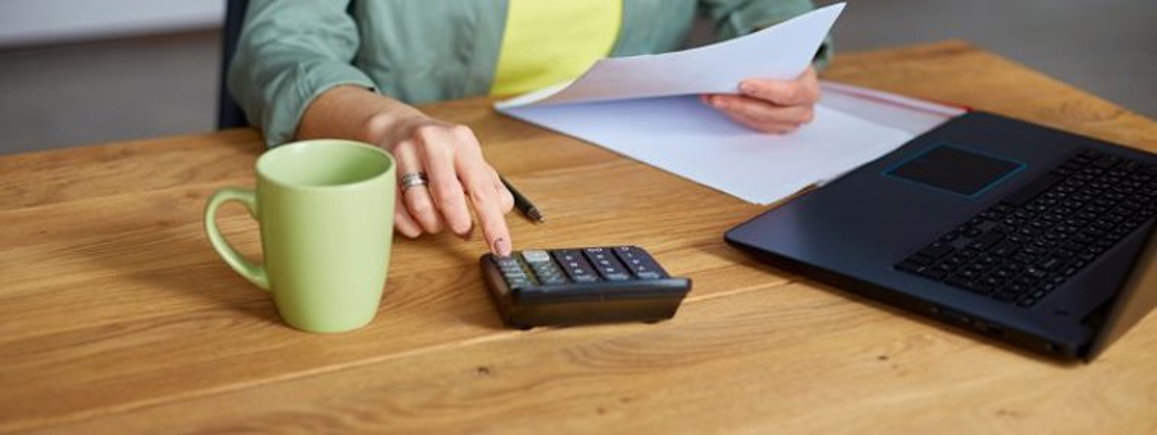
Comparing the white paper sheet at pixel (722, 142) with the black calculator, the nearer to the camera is the black calculator.
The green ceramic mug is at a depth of 113 centimeters.
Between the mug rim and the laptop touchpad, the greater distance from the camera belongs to the laptop touchpad.
